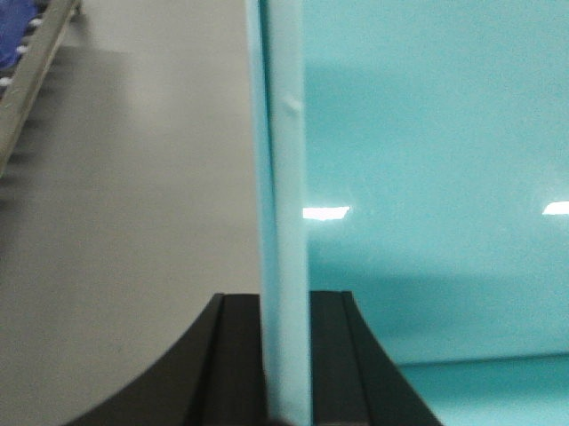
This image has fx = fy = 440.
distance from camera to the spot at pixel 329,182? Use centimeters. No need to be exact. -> 23 cm.
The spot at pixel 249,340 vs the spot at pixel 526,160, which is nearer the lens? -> The spot at pixel 249,340.
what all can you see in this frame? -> A turquoise bin, black gripper fingers, a grey surface, and part of a rail-like frame with something blue by it.
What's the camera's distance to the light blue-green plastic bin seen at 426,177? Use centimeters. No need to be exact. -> 22 cm.
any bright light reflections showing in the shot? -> Yes, there are bright white reflections on the turquoise surface.
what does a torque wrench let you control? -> How tightly a fastener is turned
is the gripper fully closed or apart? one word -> Apart
